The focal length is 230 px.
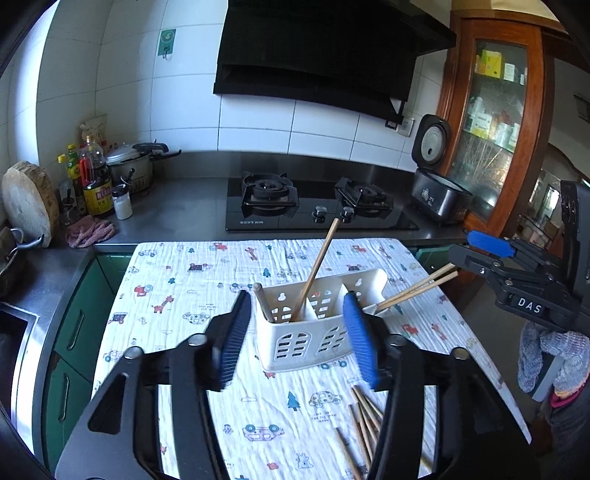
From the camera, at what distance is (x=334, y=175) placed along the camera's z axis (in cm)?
112.7

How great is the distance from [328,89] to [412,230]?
2.310 ft

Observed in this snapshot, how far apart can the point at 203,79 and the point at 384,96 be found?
845mm

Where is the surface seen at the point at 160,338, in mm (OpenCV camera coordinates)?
(-241, 175, 318)

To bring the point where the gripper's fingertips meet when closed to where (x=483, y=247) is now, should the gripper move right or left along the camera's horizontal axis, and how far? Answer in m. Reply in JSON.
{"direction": "right", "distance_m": 0.206}

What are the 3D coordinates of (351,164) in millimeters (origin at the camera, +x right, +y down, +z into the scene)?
(278, -382, 1117)

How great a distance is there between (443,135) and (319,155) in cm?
71.2

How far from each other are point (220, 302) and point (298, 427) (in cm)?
27.2

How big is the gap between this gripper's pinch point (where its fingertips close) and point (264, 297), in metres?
0.157

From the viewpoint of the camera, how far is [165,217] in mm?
654

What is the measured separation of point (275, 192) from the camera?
81.5cm

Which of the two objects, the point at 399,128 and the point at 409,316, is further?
the point at 399,128

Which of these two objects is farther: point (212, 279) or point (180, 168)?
point (180, 168)

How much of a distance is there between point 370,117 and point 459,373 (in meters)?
1.200

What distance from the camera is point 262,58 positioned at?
677 mm

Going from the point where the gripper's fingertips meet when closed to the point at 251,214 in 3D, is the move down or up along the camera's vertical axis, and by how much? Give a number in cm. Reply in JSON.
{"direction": "up", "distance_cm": 11.5}

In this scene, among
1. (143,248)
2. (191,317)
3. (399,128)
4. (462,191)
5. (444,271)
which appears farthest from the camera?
(399,128)

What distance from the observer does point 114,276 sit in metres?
0.560

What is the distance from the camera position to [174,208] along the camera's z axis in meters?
0.706

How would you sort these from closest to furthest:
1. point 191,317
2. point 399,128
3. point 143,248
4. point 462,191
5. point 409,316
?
point 191,317, point 409,316, point 143,248, point 462,191, point 399,128

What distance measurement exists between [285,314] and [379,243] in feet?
1.506

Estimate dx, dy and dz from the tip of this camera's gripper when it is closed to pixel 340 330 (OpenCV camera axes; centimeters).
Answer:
(5.7, 8.8, 15.4)

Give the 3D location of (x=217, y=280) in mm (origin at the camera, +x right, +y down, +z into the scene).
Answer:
(-173, 90, 462)

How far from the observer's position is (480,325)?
50.79 inches

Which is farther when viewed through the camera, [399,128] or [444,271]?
[399,128]

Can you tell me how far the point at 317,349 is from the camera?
0.300m

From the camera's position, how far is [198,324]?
1.192 ft
